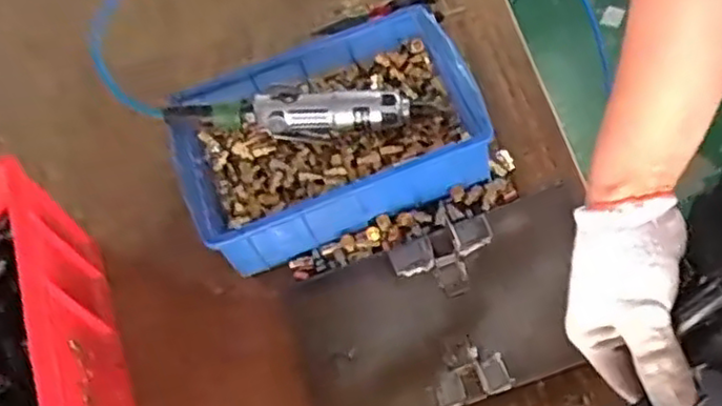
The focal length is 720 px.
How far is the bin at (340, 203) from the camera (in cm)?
74.2
